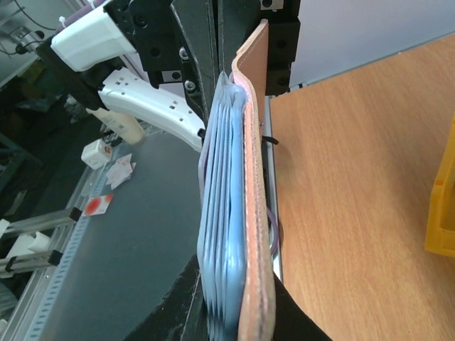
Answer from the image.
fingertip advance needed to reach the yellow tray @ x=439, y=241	0.161 metres
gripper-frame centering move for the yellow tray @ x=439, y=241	0.225 metres right, 0.126 metres down
